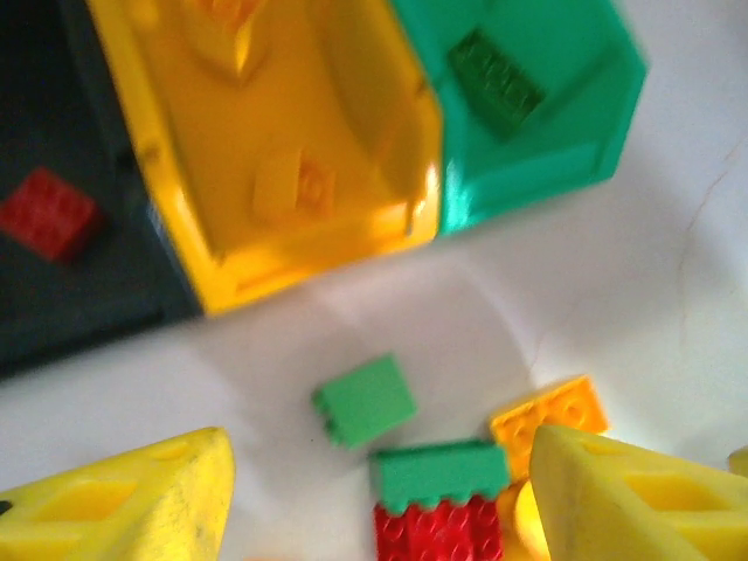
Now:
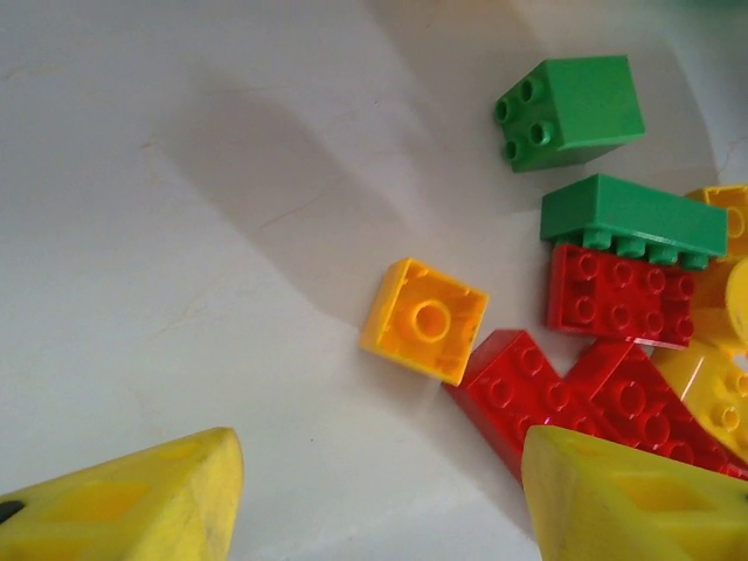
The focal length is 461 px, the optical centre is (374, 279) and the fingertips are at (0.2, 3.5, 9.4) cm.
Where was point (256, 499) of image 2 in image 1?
out of view
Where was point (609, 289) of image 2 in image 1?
[417, 538]
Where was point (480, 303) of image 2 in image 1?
out of view
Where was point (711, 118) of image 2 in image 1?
[515, 323]
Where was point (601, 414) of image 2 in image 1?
out of view
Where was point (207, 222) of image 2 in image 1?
out of view
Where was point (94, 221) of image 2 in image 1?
out of view
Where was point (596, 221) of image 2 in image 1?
[387, 499]
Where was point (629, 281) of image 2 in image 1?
[433, 526]
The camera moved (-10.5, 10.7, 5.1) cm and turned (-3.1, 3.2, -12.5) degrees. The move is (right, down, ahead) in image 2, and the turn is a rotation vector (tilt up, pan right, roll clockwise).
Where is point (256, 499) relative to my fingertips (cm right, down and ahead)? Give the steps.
Same point in image 1: out of view, so can't triangulate
Estimated depth ≈ 14.6 cm
Right of the camera = (x - centre x) · depth / focal length = (256 - 374) · 14.6 / 461 = -3.7 cm
Down from the camera = (y - centre y) · depth / focal length = (499 - 279) · 14.6 / 461 = 7.0 cm
From the fingertips = (right, down, depth) - fingertips = (-3.7, 7.0, 14.6) - (0.2, 3.5, 9.4) = (-3.9, 3.5, 5.2) cm
If I closed now, would that point be between the fingertips? no
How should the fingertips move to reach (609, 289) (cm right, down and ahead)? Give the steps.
Same point in image 1: (417, 538)
Lens distortion: small
Without the rotation = (417, 538) rotated by (3.1, -3.2, 12.5) degrees = (338, 507)
Parallax in x = 338 - 609 = -271 px
Pixels from centre = 338 - 374 = -36 px
Depth = (focal length · move right - pixels from centre · move ahead) / parallax = (461 · (-10.5) - (-36) · 5.1) / (-271) = (-4840.5 - (-183.6)) / (-271) = -4656.9 / (-271) = 17.2 cm
Right of the camera = (x - centre x) · depth / focal length = (609 - 374) · 17.2 / 461 = 8.8 cm
Down from the camera = (y - centre y) · depth / focal length = (289 - 279) · 17.2 / 461 = 0.4 cm
From the fingertips = (right, down, depth) - fingertips = (8.8, 0.4, 17.2) - (0.2, 3.5, 9.4) = (8.6, -3.1, 7.8) cm
If I closed now, would that point be between the fingertips? no
